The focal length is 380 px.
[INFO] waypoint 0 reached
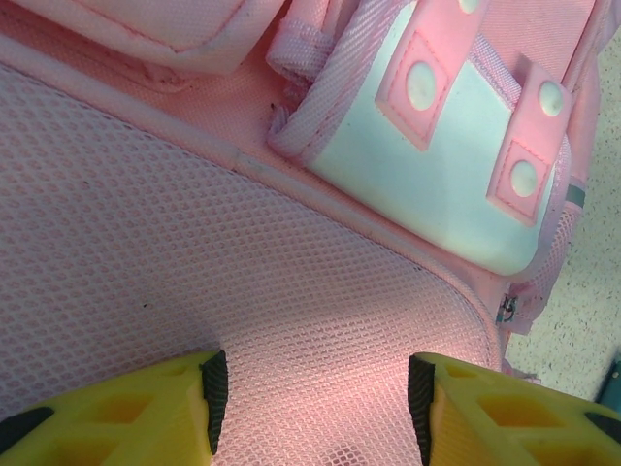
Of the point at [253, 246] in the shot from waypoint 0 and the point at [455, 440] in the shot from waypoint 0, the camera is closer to the point at [455, 440] in the shot from waypoint 0.
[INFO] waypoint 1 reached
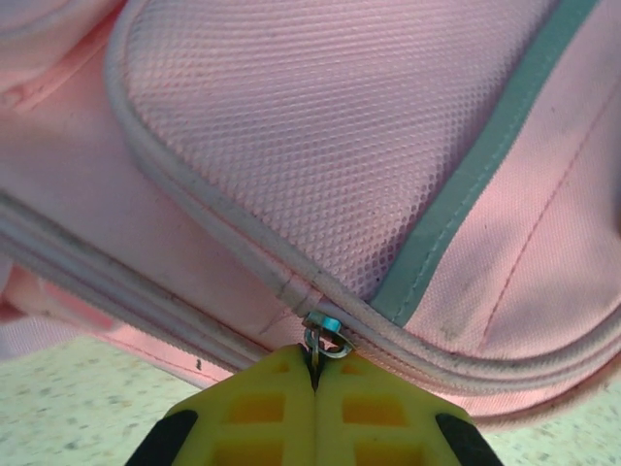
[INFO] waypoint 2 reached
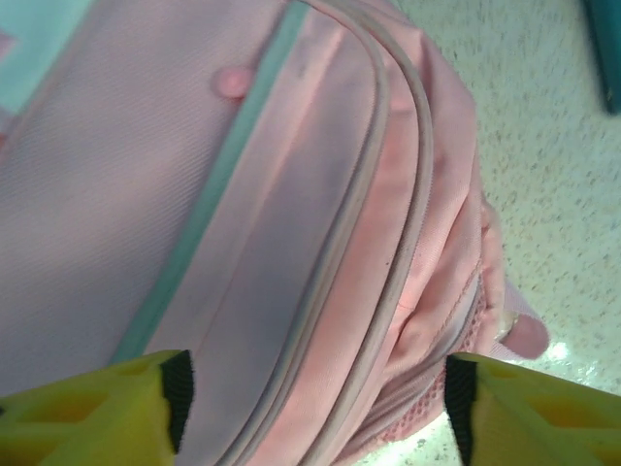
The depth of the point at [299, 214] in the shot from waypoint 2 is 0.15 m.
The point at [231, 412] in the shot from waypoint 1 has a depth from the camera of 0.06 m.
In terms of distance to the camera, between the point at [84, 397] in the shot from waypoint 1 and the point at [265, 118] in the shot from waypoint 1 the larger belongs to the point at [84, 397] in the shot from waypoint 1.
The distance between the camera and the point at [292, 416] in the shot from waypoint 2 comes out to 0.15 m.
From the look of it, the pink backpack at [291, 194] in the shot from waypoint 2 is 0.15 m from the camera.
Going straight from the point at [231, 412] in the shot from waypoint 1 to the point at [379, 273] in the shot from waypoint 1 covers 0.04 m.
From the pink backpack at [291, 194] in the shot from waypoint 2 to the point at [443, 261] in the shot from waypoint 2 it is 0.08 m.
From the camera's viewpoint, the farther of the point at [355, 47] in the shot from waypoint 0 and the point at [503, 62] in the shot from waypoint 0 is the point at [503, 62] in the shot from waypoint 0.
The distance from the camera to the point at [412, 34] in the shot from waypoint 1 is 0.10 m.
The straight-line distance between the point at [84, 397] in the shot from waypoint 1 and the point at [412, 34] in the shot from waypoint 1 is 0.20 m.
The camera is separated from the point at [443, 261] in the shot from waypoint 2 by 0.17 m.
